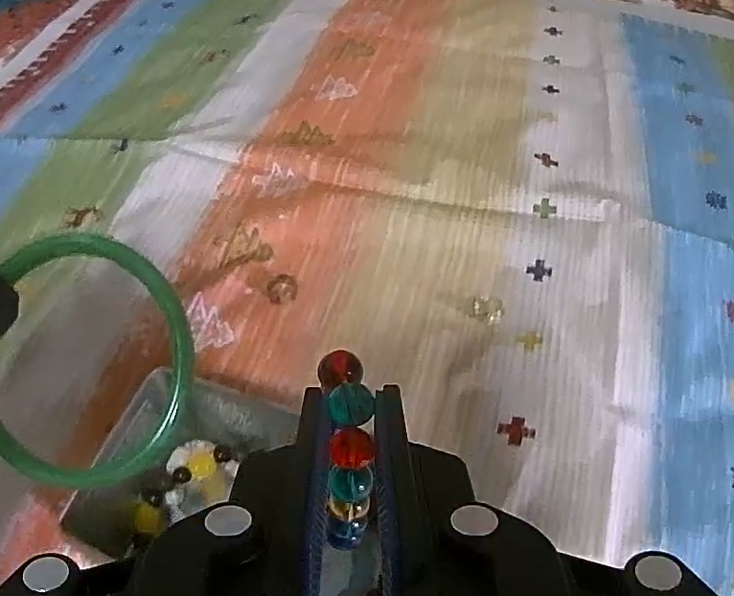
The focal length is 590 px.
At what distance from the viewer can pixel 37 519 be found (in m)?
0.255

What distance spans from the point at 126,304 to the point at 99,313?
1.9cm

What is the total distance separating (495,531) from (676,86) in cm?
57.0

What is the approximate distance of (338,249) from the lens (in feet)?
1.259

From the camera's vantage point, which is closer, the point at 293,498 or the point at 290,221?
the point at 293,498

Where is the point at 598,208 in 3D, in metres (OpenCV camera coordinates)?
(0.164, -0.062, 0.391)

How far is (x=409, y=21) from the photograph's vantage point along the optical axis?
0.576m

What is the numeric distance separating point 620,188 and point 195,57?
42.6cm

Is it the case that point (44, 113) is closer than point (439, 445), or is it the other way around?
point (439, 445)

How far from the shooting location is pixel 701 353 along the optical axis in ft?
1.043

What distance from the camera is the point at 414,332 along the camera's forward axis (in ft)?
1.123

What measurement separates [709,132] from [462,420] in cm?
37.0

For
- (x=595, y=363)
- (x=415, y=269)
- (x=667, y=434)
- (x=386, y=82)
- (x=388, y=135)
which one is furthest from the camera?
(x=386, y=82)

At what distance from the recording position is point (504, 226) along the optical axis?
0.388 m

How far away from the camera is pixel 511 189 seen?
40.9 cm

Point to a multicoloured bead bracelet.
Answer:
(351, 447)

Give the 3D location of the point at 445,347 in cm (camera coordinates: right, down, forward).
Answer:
(4.5, 2.8, 33.5)

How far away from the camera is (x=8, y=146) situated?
47.7 centimetres
